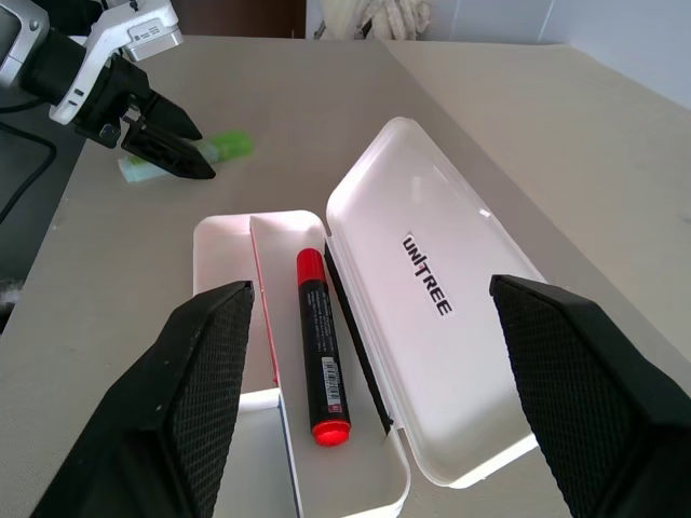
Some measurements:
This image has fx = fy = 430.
Question: how far between the point at (534, 314) and the point at (623, 444)
In centimetres, please.
Answer: 2.8 cm

Question: What's the distance to the point at (512, 284) from the camera position? In centimetres, please.
Answer: 9.5 cm

Question: The point at (607, 384) or the point at (137, 303): which one is farther away from the camera?
Answer: The point at (137, 303)

Question: How far away from the viewer does the point at (534, 314) sit? In centimetres, please.
Answer: 8.3 cm

Question: What's the straight distance from the point at (557, 313) over to the point at (554, 39)? In centimetres, please.
Answer: 87.4 cm

Question: How far is the point at (554, 39) from where the picture was taken? In centimetres, please.
Answer: 76.4 cm

